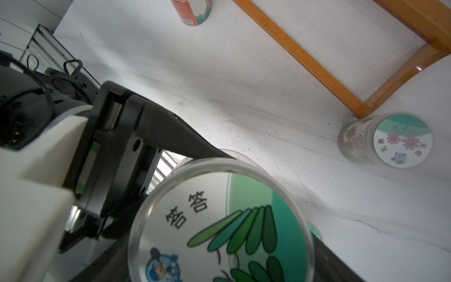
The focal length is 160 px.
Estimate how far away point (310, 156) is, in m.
0.335
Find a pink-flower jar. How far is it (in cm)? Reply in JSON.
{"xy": [390, 139], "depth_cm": 23.7}
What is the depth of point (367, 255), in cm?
31.3
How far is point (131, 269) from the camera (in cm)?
6.4
